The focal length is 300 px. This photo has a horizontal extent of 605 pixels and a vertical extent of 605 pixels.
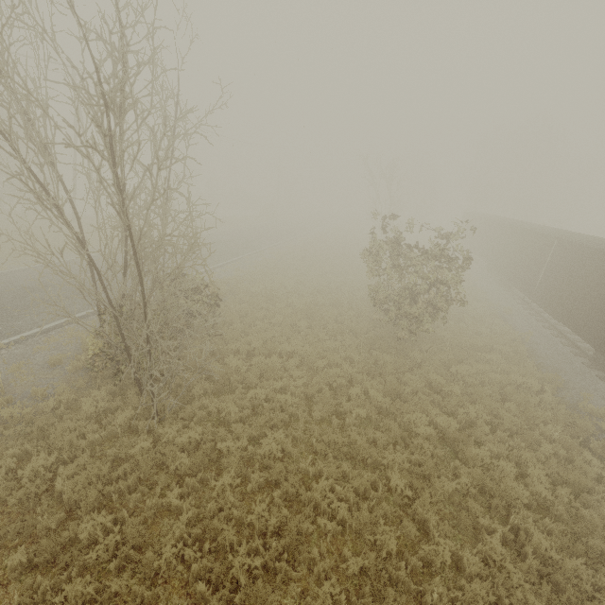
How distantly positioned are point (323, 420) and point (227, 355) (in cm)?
418

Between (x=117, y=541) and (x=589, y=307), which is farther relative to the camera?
(x=589, y=307)

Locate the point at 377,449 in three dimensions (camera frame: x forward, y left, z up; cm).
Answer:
(782, -194, -380)

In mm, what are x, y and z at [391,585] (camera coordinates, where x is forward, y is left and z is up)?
(5488, -1621, -5137)

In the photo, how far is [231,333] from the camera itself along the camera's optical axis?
39.7ft

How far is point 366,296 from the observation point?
63.6 feet

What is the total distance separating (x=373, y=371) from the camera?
1139 centimetres

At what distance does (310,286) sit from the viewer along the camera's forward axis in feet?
65.0

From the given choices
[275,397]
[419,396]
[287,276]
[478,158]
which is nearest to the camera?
[275,397]

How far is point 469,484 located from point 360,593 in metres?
3.67

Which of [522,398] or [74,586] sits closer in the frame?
[74,586]

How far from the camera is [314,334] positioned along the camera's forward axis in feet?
43.8

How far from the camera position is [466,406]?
1027 cm

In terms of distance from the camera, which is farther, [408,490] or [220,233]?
[220,233]

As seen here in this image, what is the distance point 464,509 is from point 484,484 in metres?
0.94

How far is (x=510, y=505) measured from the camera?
23.9 feet

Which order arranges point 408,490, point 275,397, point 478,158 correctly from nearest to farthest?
point 408,490 → point 275,397 → point 478,158

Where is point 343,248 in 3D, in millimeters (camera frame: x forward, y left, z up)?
(32094, -4363, 5767)
